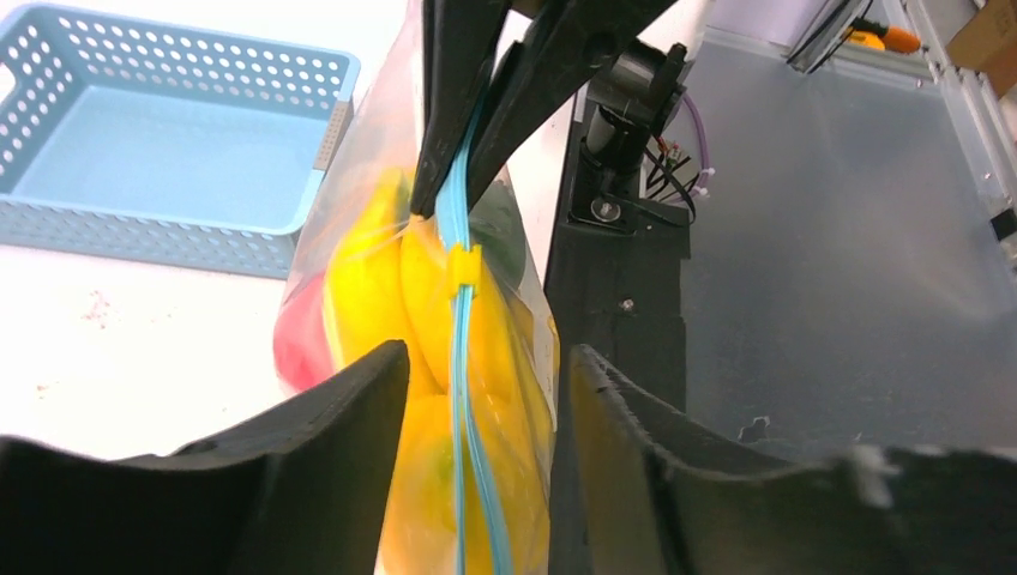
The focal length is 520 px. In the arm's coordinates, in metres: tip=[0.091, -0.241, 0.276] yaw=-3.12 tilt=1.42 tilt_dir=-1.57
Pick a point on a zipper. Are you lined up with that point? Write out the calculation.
Zipper: pixel (457, 349)
Going straight down, the gripper lands at: (482, 370)
Offset right in the picture: about -0.009 m
Offset up in the picture: about -0.001 m
Picture right, in the arm's axes = (cos(yaw), sin(yaw)) = (cos(-3.12), sin(-3.12)) = (-1.000, -0.022)
Picture up, in the arm's axes = (-sin(yaw), cos(yaw)) = (0.022, -1.000)
Move = offset right * picture right + offset up * picture up = -0.009 * (-1.000, -0.022) + (-0.001) * (0.022, -1.000) = (0.009, 0.001) m
New position = tip + move = (0.091, -0.241) + (0.009, 0.001) = (0.100, -0.240) m
Length of the move = sqrt(0.009^2 + 0.001^2) = 0.009 m
Lined up (within 0.02 m)? 0.009 < 0.02, so yes
